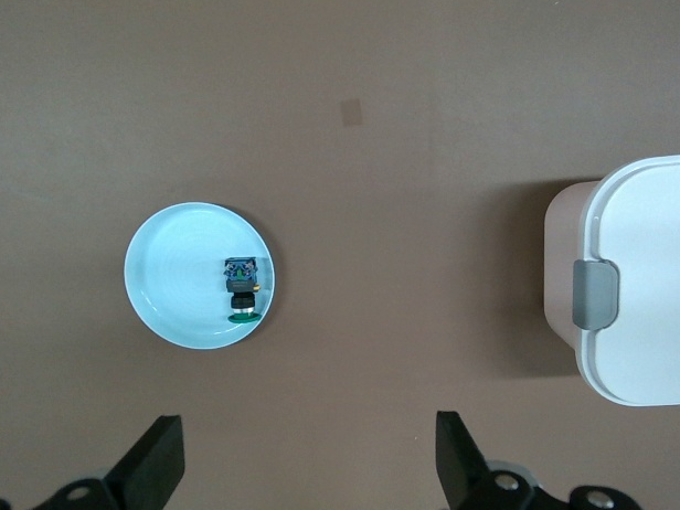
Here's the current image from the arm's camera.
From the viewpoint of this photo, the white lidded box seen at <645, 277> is 377 millimetres away.
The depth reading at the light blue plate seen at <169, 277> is 534 millimetres.
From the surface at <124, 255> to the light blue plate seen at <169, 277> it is 63 millimetres.
